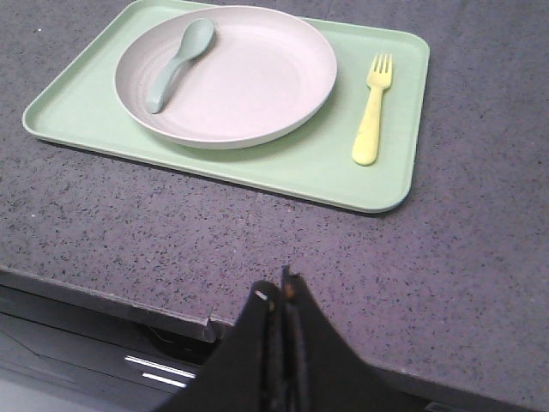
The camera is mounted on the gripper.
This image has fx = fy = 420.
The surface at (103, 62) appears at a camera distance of 19.1in.
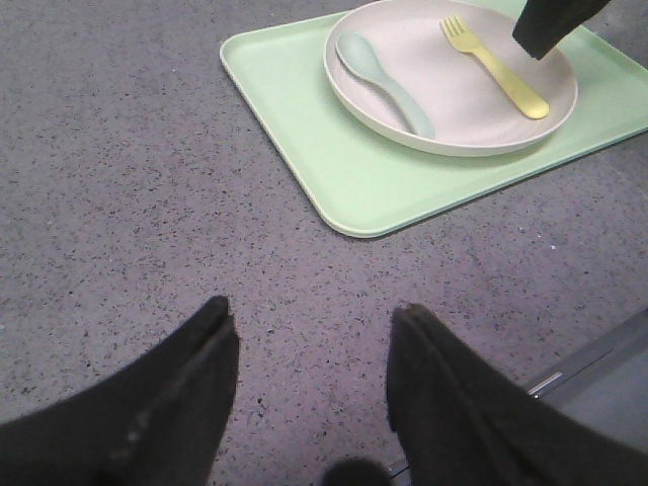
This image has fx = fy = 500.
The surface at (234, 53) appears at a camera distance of 18.8in.
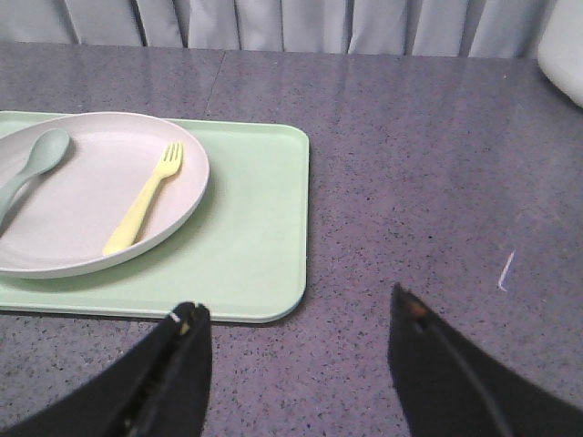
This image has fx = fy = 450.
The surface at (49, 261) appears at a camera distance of 13.9in.
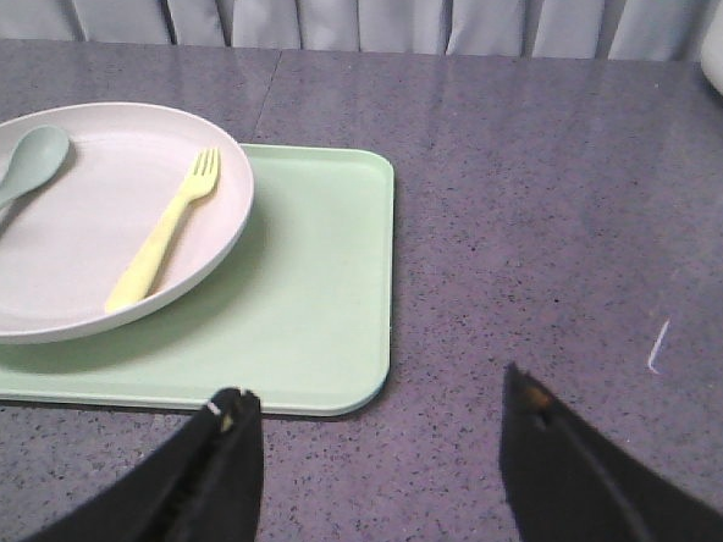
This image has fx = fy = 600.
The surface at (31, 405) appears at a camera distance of 12.8in.
